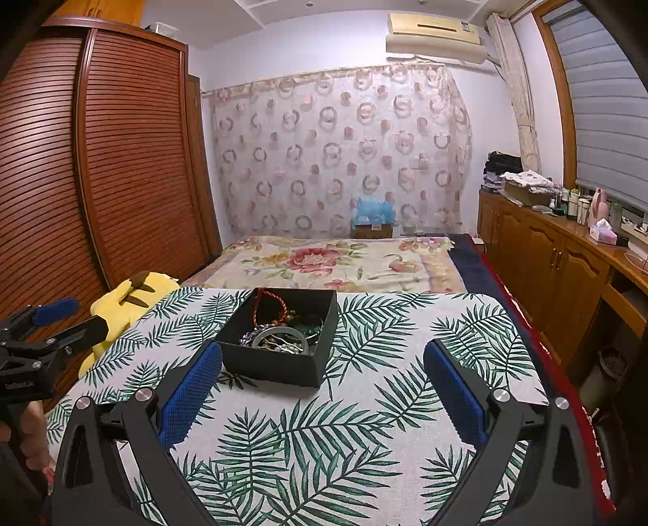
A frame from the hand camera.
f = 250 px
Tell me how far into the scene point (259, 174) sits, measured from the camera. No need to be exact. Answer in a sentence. Point (259, 174) appears at a camera distance of 2.11 m.
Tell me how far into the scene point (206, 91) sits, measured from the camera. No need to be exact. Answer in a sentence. Point (206, 91) appears at a camera distance of 1.77 m.
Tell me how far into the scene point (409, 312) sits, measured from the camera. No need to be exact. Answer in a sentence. Point (409, 312) appears at a camera distance of 0.37 m.
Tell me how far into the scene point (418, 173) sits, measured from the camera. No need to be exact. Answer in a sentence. Point (418, 173) appears at a camera distance of 1.88 m.
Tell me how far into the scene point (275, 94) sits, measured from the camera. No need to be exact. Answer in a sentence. Point (275, 94) appears at a camera distance of 1.76 m.
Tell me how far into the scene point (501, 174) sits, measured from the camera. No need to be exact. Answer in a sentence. Point (501, 174) appears at a camera distance of 1.50 m.
